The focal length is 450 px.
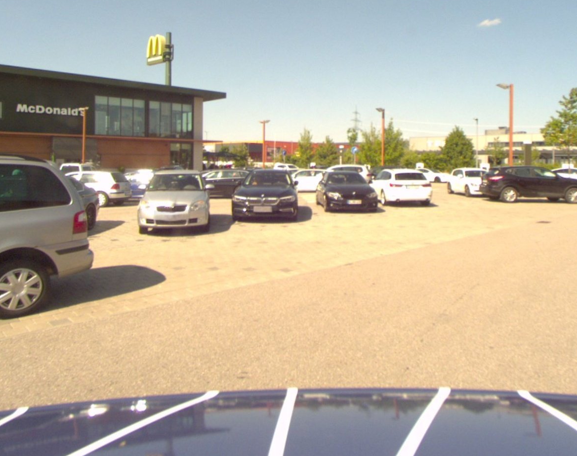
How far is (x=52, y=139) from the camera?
38.6 metres

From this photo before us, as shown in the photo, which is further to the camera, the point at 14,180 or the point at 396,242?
the point at 396,242

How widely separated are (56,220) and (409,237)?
7.79 metres

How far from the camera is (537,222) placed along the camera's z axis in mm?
13467

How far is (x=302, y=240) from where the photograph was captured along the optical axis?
1044 centimetres

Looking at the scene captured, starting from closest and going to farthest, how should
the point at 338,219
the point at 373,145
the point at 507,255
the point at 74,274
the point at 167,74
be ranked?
the point at 74,274 → the point at 507,255 → the point at 338,219 → the point at 373,145 → the point at 167,74

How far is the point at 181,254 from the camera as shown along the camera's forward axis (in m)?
9.11

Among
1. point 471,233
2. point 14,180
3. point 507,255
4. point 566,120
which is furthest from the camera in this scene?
point 566,120

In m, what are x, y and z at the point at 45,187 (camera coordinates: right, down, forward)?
(-2.76, -0.47, 5.13)

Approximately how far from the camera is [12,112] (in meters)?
36.4

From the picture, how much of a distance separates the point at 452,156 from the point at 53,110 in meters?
40.4

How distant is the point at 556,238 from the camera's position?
1035 centimetres

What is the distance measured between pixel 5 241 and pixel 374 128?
34.6 m

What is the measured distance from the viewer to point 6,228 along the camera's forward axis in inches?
188

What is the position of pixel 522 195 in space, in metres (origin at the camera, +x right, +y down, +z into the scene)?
(9.83, -1.40, 18.69)

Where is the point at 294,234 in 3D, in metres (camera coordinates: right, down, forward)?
(0.16, 0.13, 11.35)

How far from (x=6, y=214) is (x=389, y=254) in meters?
6.47

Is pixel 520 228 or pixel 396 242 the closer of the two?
pixel 396 242

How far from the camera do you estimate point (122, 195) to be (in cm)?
1781

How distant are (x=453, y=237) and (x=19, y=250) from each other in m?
8.96

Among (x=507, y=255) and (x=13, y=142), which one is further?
(x=13, y=142)

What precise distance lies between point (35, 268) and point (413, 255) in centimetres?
641

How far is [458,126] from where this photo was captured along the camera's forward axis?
160 feet
